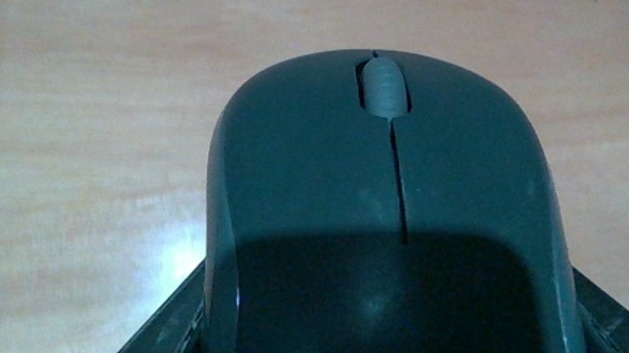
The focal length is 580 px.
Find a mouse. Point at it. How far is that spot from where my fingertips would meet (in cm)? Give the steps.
Where the fingertips would meet: pixel (375, 270), depth ~ 10.0 cm
Mouse: pixel (392, 336), depth ~ 7.0 cm
Forward = object depth - fingertip depth = 7.0 - 10.0 = -3.0 cm
Right of the fingertips ~ 0.0 cm
Down from the fingertips ~ 0.1 cm
Distance = sqrt(forward**2 + right**2 + down**2) = sqrt((-3.0)**2 + 0.0**2 + 0.1**2) = 3.0 cm
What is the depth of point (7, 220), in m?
0.112
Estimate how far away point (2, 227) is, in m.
0.111
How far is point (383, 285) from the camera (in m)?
0.073
